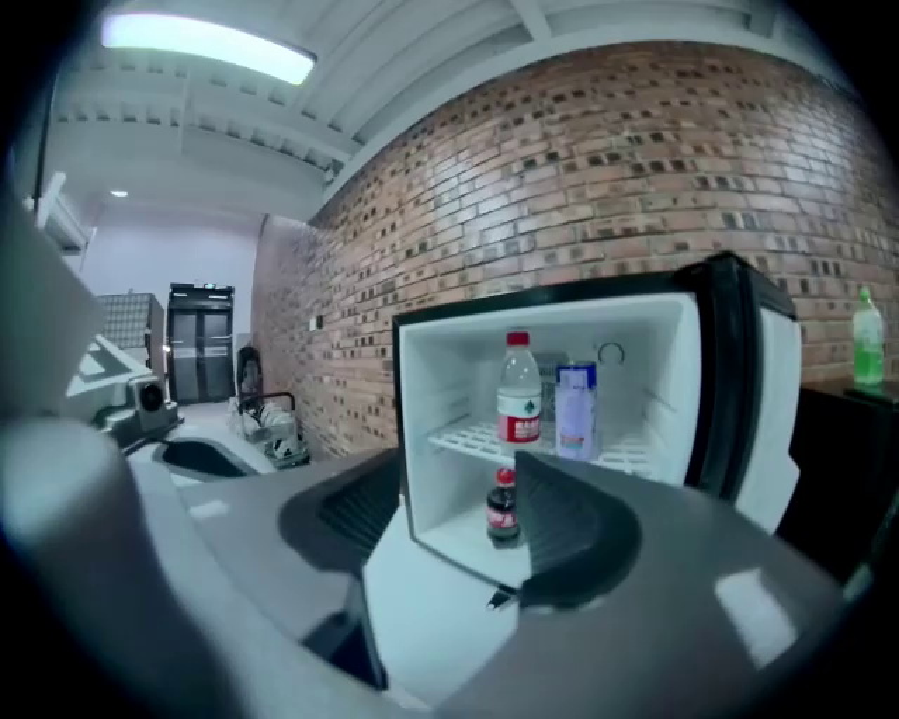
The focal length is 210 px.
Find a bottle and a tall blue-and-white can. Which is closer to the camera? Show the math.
Bottle: at (520, 381), depth ≈ 27.2 cm
Tall blue-and-white can: at (576, 381), depth ≈ 23.7 cm
Compare the depths: 23.7 < 27.2
Closer to the camera: tall blue-and-white can
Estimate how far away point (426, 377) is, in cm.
37.5
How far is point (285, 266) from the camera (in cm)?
218.5
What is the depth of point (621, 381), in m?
0.317
